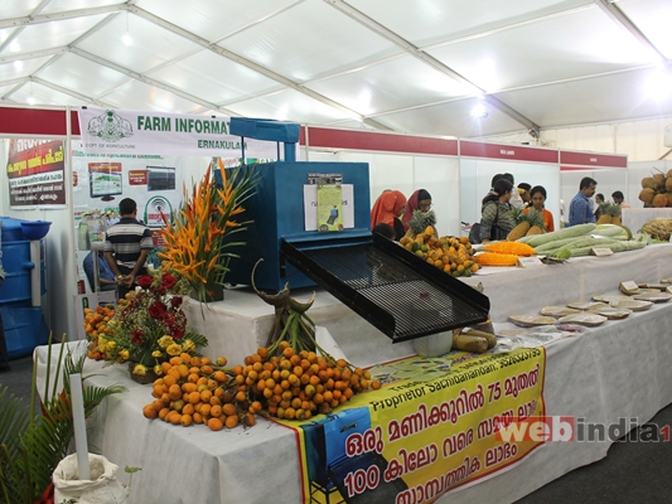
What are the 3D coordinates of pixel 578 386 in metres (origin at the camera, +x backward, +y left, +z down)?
(-2.53, -1.04, 0.58)

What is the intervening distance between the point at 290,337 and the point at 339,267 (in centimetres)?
38

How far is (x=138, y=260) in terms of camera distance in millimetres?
5153

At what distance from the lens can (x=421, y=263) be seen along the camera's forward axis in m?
2.20

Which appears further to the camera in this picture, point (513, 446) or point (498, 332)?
point (498, 332)

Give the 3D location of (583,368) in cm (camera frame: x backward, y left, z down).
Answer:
(-255, -108, 51)

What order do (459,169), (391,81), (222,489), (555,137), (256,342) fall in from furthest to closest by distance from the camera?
(555,137), (391,81), (459,169), (256,342), (222,489)

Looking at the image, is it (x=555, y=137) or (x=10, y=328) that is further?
(x=555, y=137)

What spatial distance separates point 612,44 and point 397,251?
7638 millimetres

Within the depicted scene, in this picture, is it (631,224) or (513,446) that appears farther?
(631,224)

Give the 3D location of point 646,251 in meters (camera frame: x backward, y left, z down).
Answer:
(-3.82, -2.03, 0.00)

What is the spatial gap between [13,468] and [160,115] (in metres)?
3.89

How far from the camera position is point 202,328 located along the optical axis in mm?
2176

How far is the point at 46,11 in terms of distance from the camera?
25.8 ft

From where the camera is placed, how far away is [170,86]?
12299 mm

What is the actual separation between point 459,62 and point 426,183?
268 centimetres

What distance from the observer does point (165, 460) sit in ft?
5.19

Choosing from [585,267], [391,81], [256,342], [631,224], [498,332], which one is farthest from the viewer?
[391,81]

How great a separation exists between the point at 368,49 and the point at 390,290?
8.06 metres

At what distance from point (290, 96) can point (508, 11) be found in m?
5.45

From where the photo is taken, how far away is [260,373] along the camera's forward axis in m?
1.64

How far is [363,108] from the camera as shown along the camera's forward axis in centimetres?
1252

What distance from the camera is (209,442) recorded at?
1.47 meters
